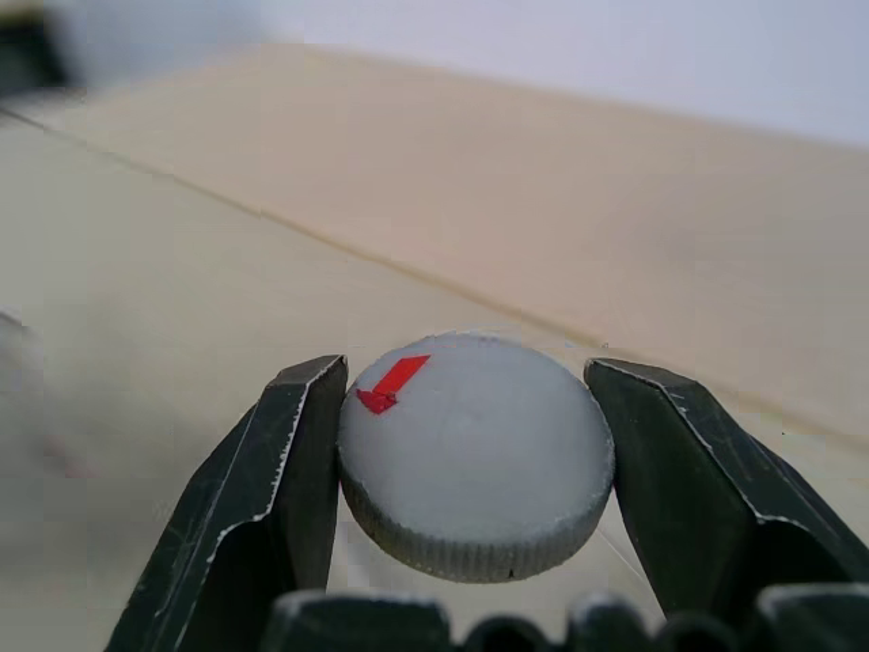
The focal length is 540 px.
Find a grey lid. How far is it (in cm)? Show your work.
Position in the image: (478, 478)
Edge pixels: (339, 448), (613, 468)
Apparent size = √((613 - 339)² + (468 - 448)²) = 275 px
Actual size ≈ 4.3 cm
Depth = focal length · actual size / apparent size = 540 · 4.3 / 275 = 8.4 cm
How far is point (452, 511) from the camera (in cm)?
7.4
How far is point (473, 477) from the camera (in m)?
0.078
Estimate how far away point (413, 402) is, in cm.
9.0
